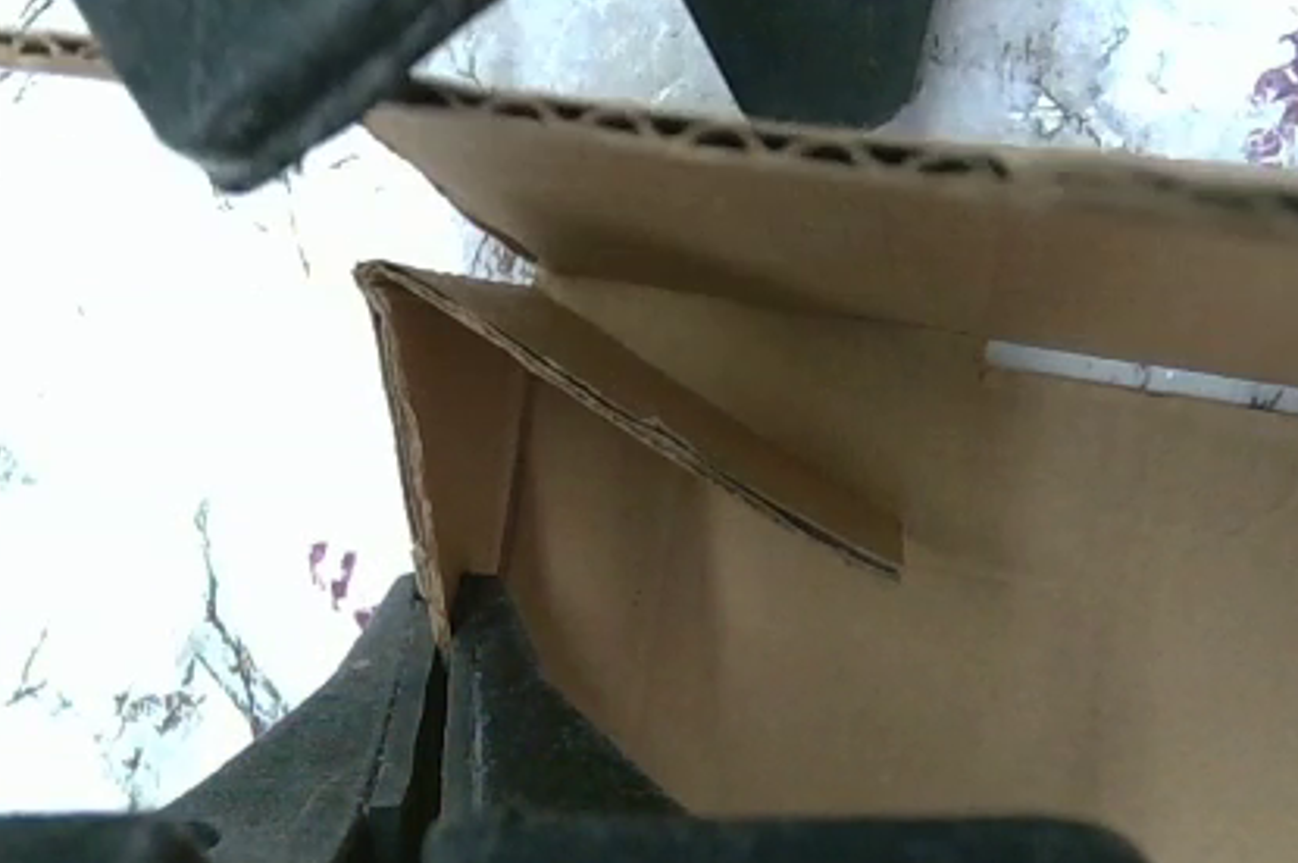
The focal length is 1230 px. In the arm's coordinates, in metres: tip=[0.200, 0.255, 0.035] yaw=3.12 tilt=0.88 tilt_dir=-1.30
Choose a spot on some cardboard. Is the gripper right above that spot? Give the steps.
Cardboard: at (852, 567)
Spot straight below the gripper: (534, 573)
Error right in the picture: about 0.044 m
Error up in the picture: about 0.002 m
Picture right, in the arm's axes = (cos(yaw), sin(yaw)) = (cos(3.12), sin(3.12)) = (-1.000, 0.022)
Picture up, in the arm's axes = (-sin(yaw), cos(yaw)) = (-0.022, -1.000)
Move = error right * picture right + error up * picture up = 0.044 * (-1.000, 0.022) + 0.002 * (-0.022, -1.000) = (-0.044, -0.001) m
Target = tip + move = (0.200, 0.255) + (-0.044, -0.001) = (0.156, 0.254) m
Distance to move = sqrt((-0.044)^2 + (-0.001)^2) = 0.044 m
Lined up (within 0.02 m)? 0.044 >= 0.02, so no
